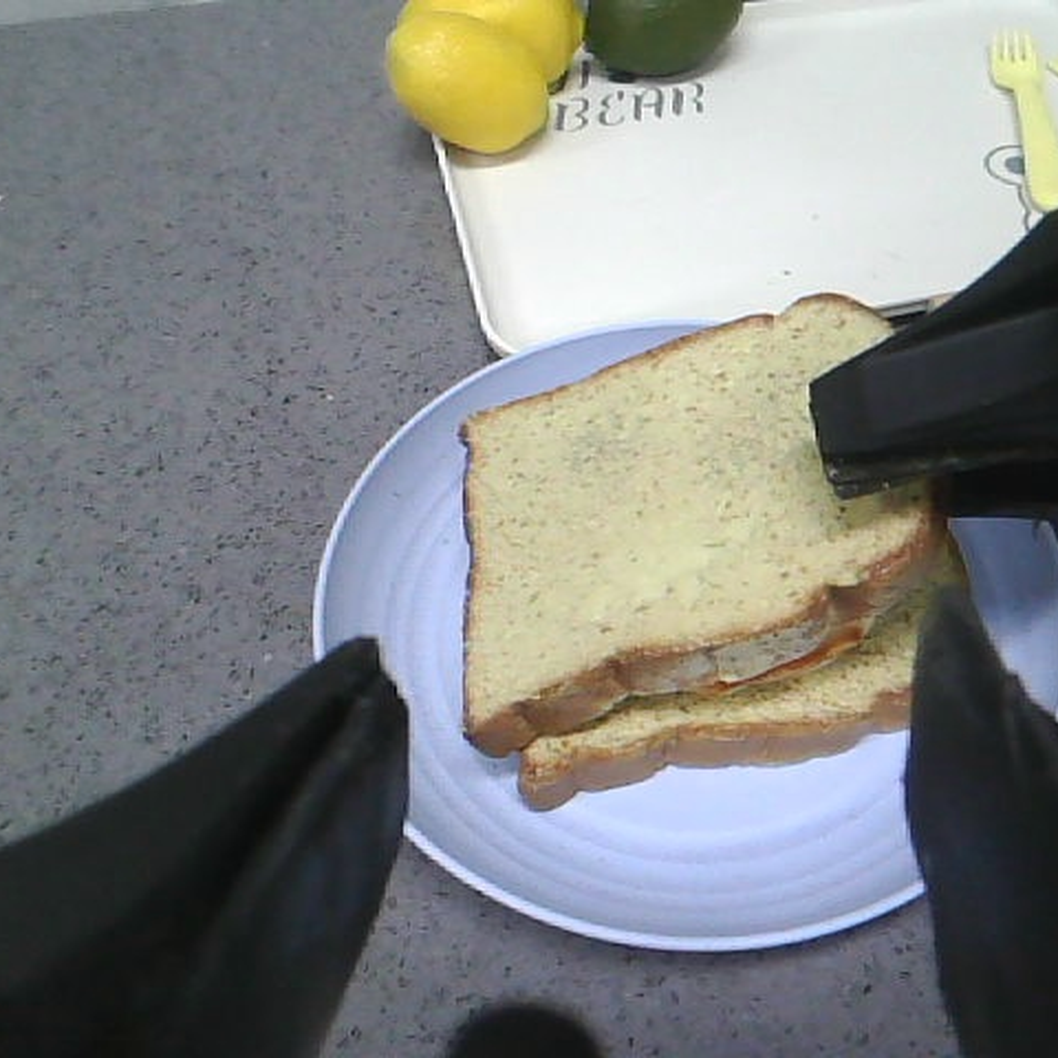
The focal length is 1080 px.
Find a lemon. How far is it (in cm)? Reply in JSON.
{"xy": [466, 78], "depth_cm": 47.5}
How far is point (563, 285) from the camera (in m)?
0.458
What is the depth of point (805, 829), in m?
0.301
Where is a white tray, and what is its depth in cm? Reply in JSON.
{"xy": [838, 155], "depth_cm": 52.8}
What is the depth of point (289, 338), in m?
0.436
